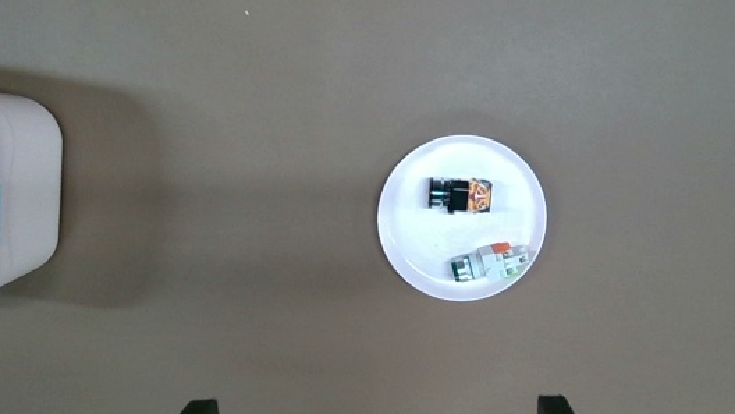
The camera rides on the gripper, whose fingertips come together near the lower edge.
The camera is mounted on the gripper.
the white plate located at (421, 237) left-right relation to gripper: right
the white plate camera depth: 61 cm
